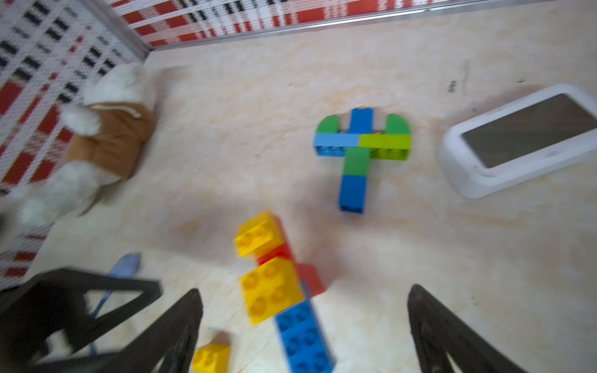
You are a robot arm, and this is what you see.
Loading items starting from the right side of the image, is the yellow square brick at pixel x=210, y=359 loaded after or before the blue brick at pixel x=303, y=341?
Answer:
after
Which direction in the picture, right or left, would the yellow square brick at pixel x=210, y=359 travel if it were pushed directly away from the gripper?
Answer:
left
